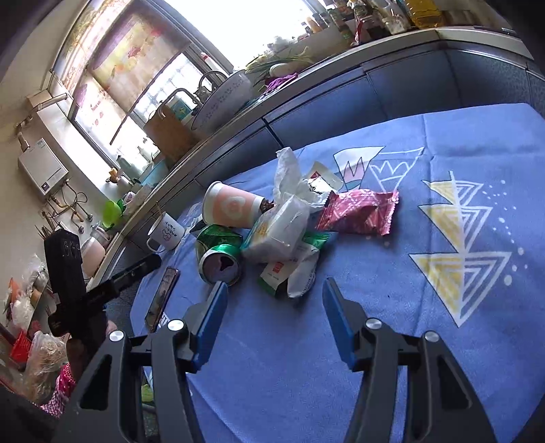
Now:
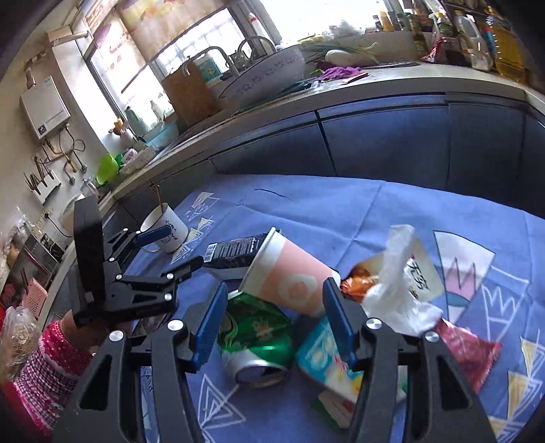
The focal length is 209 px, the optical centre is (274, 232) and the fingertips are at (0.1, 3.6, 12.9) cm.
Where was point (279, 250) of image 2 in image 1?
[219, 188]
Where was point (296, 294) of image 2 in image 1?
[233, 209]
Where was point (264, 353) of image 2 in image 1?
[220, 248]
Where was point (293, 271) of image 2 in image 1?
[228, 196]
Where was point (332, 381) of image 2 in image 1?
[254, 243]
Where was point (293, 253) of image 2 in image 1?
[228, 188]
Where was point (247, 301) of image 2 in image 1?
[210, 231]
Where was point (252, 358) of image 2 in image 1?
[211, 251]
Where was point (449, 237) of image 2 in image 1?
[343, 152]
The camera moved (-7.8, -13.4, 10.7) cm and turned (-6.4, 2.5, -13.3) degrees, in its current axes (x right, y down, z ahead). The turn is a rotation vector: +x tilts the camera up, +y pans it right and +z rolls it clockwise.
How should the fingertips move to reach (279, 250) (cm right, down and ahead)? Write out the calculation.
In image 1: (219, 188)
Lens distortion: small
Corrected for the turn = (219, 188) rotated by (6.4, -2.5, 13.3) degrees = (222, 149)
Shift in y = 149 − 250 = -101 px
Pixels from centre = 149 − 232 = -83 px
Depth = (focal length × move down − pixels from centre × move ahead) ÷ shift = (209 × (-13.4) − (-83) × 10.7) ÷ (-101) = (-2800.6 − (-888.1)) ÷ (-101) = -1912.5 ÷ (-101) = 18.9 cm
Right of the camera = (x − centre x) × depth ÷ focal length = (279 − 274) × 18.9 ÷ 209 = 0.5 cm
Down from the camera = (y − centre y) × depth ÷ focal length = (250 − 232) × 18.9 ÷ 209 = 1.6 cm
Offset = (right, down, depth) − fingertips = (0.5, 1.6, 18.9) − (0.1, 3.6, 12.9) = (0.4, -2.0, 6.0) cm
Between the fingers? no
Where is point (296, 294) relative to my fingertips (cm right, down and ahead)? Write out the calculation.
In image 1: (233, 209)
Lens distortion: small
Corrected for the turn = (233, 209) rotated by (6.4, -2.5, 13.3) degrees = (232, 175)
Shift in y = 175 − 294 = -119 px
Pixels from centre = 175 − 232 = -57 px
Depth = (focal length × move down − pixels from centre × move ahead) ÷ shift = (209 × (-13.4) − (-57) × 10.7) ÷ (-119) = (-2800.6 − (-609.9)) ÷ (-119) = -2190.7 ÷ (-119) = 18.4 cm
Right of the camera ≈ 2.0 cm
Down from the camera ≈ 5.7 cm
Offset = (right, down, depth) − fingertips = (2.0, 5.7, 18.4) − (0.1, 3.6, 12.9) = (1.9, 2.1, 5.5) cm
Between the fingers? no
